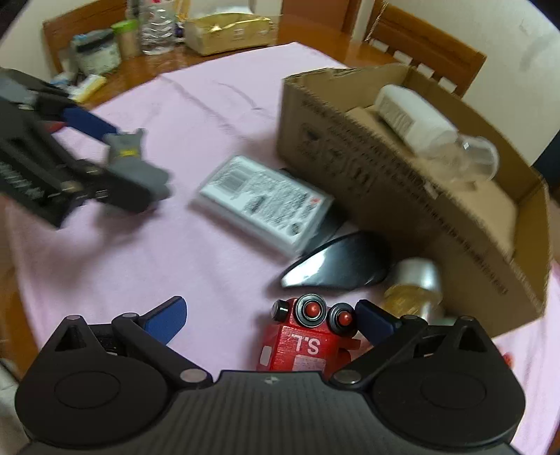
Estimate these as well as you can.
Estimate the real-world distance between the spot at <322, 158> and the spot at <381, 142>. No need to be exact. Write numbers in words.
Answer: two inches
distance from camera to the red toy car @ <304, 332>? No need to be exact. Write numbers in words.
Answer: five inches
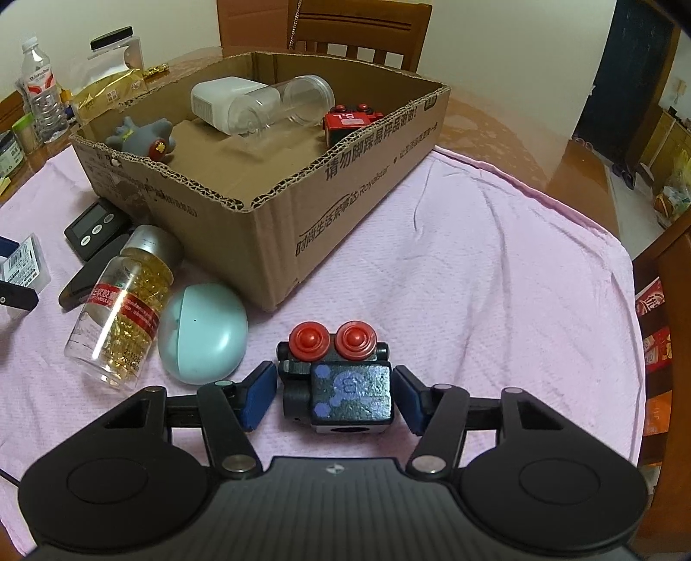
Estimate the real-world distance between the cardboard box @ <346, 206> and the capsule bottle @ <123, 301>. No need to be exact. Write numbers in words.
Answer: five inches
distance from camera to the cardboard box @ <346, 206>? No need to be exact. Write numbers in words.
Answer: seven inches
